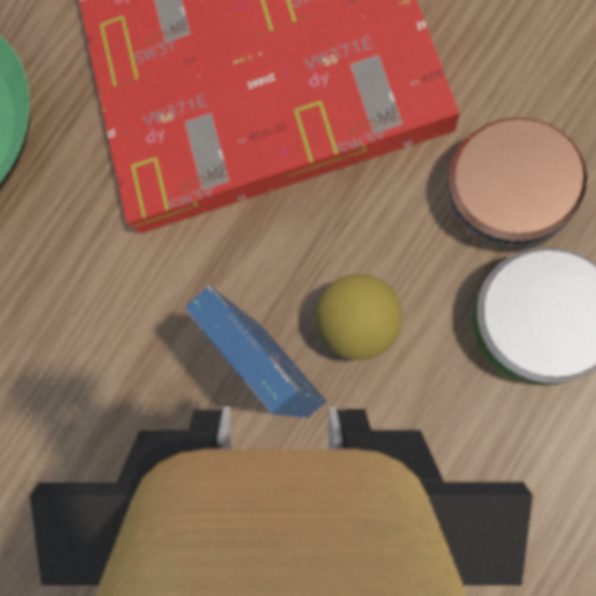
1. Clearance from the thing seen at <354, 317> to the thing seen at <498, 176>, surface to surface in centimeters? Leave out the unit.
6.6
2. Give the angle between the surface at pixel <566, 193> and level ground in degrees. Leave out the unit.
0
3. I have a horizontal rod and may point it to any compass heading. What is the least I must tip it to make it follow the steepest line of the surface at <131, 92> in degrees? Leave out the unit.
0
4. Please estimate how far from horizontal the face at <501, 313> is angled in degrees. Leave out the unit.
0
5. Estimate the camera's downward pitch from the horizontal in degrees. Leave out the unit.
76
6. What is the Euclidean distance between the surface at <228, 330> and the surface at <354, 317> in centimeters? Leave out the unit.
10.0
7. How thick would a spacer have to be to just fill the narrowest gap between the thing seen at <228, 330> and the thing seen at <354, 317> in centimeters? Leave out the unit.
2.5
